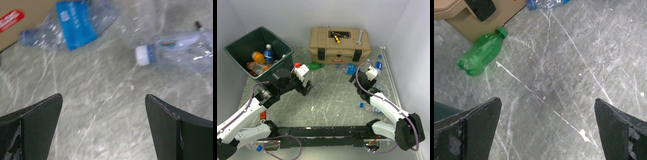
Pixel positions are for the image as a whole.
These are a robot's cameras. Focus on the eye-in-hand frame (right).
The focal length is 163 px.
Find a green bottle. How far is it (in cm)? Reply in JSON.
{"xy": [482, 53], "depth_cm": 41.7}
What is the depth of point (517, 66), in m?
0.45
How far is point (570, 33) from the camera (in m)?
0.47
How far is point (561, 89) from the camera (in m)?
0.42
